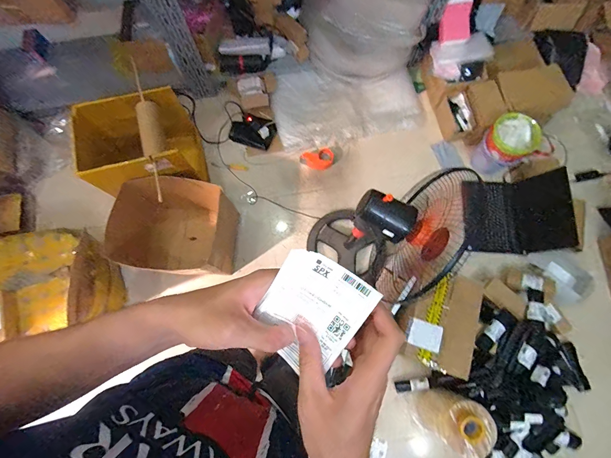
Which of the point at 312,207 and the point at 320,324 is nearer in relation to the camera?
the point at 320,324

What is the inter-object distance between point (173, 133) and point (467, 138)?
1532 millimetres

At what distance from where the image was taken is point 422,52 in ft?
5.488

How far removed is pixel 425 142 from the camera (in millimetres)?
1776

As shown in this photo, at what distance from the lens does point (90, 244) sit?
4.379 ft

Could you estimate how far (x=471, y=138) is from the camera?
1654mm

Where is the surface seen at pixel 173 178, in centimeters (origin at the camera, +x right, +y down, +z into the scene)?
(-57.7, -21.9, 136.8)

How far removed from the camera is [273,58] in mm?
1725

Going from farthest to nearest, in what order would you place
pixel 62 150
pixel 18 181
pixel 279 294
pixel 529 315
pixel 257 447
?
pixel 62 150 → pixel 18 181 → pixel 529 315 → pixel 257 447 → pixel 279 294

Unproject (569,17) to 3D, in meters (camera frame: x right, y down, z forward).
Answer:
(1.489, -1.194, 1.760)

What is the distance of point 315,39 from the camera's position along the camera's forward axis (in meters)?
1.700

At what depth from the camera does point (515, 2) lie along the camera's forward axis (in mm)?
1629

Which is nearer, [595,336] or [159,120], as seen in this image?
[159,120]

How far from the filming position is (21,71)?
1666 mm

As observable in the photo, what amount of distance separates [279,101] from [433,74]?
0.852m

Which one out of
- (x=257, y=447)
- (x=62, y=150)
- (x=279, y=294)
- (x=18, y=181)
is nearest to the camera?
(x=279, y=294)

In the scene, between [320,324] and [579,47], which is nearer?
[320,324]

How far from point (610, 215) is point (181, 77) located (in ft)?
7.872

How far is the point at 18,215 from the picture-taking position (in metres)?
1.579

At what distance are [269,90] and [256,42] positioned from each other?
243mm

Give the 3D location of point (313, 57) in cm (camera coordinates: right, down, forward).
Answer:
(4.3, -95.9, 175.1)

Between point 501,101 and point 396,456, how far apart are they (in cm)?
177.3

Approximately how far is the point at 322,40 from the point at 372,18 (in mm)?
277
